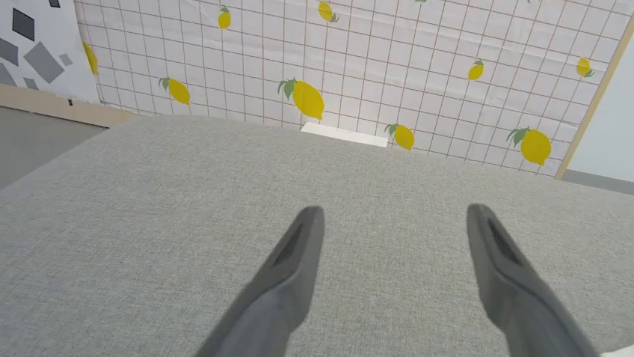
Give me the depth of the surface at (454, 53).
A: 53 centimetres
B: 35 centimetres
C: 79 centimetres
C

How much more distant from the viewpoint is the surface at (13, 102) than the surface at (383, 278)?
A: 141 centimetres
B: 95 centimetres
B

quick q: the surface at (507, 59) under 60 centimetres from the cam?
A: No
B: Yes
A

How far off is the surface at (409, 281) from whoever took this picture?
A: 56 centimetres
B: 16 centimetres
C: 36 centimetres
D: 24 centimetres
D

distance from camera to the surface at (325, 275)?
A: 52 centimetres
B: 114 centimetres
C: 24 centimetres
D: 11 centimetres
C

